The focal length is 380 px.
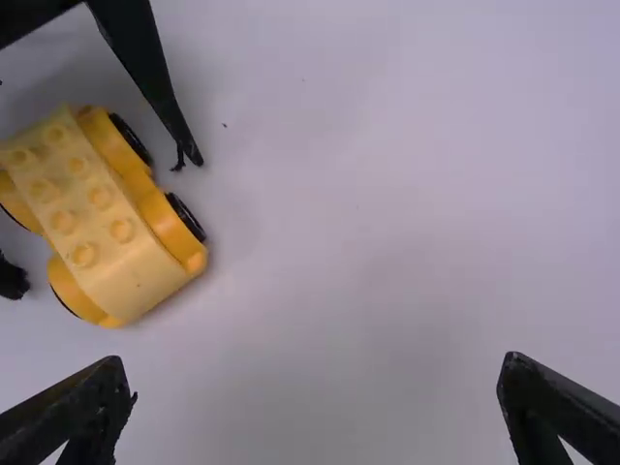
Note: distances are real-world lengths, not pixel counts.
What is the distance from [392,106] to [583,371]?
6.29 inches

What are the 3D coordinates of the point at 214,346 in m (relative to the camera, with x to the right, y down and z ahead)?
(-0.044, 0.050, 0.174)

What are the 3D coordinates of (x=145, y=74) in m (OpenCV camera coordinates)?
(-0.063, -0.062, 0.143)

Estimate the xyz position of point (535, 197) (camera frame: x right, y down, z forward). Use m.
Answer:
(0.115, -0.021, 0.194)

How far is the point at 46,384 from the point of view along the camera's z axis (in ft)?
0.552

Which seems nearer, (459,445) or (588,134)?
(459,445)

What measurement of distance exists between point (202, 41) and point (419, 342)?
0.192 metres

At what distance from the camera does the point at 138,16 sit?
13.2cm

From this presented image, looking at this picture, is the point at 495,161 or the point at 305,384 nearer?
the point at 305,384

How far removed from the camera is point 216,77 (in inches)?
7.88

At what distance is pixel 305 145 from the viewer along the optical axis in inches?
7.66

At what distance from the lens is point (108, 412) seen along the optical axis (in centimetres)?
8.7

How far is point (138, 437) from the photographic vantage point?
165 millimetres

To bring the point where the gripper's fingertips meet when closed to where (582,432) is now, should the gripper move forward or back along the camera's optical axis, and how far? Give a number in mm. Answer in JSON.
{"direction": "back", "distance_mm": 29}

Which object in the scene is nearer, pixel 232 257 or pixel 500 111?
pixel 232 257

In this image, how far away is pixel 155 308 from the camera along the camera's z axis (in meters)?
0.176

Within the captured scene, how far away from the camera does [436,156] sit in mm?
196

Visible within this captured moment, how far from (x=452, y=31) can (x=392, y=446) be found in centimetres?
21.8

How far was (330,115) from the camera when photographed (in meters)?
0.198

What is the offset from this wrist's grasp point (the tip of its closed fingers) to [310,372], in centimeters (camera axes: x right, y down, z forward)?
(-0.1, 2.7, 7.8)

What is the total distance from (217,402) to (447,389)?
0.105 meters

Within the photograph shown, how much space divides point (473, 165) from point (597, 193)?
67 mm

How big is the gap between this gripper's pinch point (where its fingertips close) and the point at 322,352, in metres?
0.082

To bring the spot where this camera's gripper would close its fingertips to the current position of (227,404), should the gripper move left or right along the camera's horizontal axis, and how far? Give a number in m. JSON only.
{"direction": "left", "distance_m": 0.038}

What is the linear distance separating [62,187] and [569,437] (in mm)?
173
